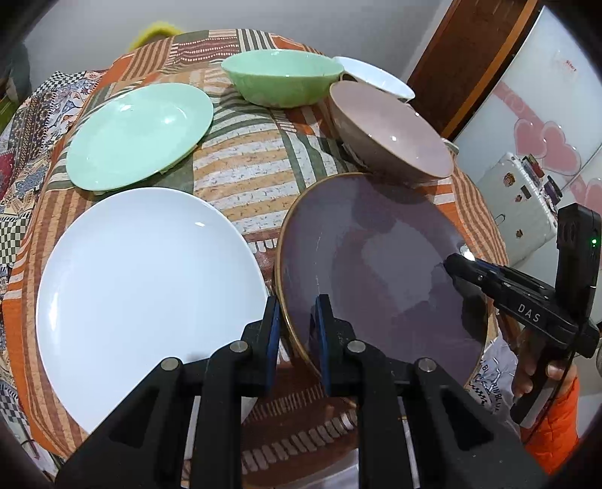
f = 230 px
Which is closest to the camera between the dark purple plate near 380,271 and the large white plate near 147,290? The large white plate
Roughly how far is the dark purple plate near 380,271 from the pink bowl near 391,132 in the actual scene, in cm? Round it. 20 cm
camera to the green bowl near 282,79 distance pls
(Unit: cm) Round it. 18 cm
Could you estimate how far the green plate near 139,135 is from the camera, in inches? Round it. 7 in
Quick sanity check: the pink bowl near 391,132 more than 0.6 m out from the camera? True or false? False
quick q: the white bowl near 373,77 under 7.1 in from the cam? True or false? False
